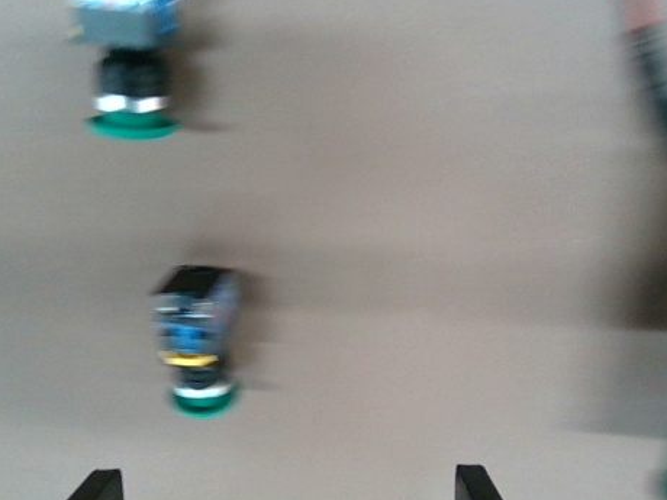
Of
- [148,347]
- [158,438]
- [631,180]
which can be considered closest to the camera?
[631,180]

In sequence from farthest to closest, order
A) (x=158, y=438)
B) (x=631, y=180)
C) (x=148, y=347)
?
(x=158, y=438) → (x=148, y=347) → (x=631, y=180)

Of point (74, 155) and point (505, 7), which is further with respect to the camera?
point (74, 155)

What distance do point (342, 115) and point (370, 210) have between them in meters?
0.05

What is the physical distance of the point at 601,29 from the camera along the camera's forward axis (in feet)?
0.76

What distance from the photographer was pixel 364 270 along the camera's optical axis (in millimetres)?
293

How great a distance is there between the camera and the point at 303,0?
0.24 metres

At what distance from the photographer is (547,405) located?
0.32 meters

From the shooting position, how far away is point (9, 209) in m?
0.30

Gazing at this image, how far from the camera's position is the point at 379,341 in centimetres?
31.1

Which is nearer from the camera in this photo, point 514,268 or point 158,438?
point 514,268

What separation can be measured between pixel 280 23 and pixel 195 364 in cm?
17.0

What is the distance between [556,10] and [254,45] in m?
0.13

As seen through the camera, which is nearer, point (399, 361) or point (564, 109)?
point (564, 109)

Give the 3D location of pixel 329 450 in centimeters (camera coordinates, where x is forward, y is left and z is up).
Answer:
(35.2, 0.2, -12.7)

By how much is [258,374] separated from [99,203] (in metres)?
0.13

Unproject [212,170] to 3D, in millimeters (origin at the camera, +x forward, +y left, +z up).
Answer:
(279, 60, 39)

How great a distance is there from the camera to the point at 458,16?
0.23m

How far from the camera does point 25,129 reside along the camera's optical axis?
282 millimetres

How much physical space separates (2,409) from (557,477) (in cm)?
36.5

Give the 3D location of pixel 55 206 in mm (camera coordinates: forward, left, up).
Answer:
(299, 149, 23)

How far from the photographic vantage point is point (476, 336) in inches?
11.88

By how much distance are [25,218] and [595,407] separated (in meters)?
0.33
